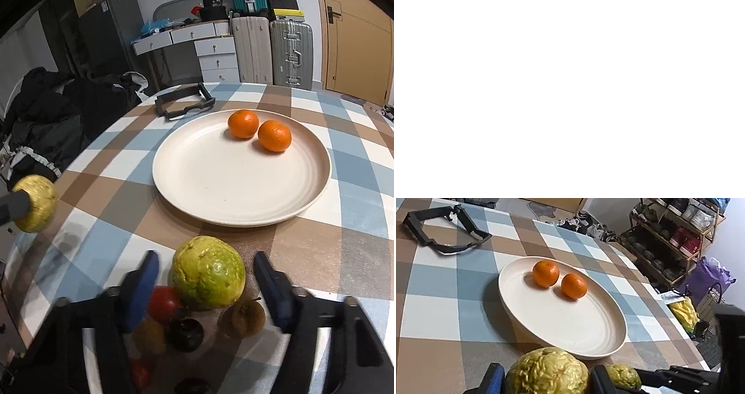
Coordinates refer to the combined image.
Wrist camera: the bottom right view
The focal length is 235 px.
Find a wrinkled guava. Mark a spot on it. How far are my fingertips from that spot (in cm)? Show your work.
Where the fingertips would meet: pixel (546, 370), depth ≈ 13.1 cm
Wrinkled guava: pixel (546, 393), depth ≈ 10.1 cm
Forward = object depth − fingertip depth = 10.1 − 13.1 = -3.0 cm
Right of the fingertips ≈ 0.0 cm
Down from the fingertips ≈ 0.3 cm
Distance = √(forward² + right² + down²) = √((-3.0)² + 0.0² + 0.3²) = 3.0 cm
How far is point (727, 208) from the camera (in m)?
1.445
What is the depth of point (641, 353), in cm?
40.6
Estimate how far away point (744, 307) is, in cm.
138.9
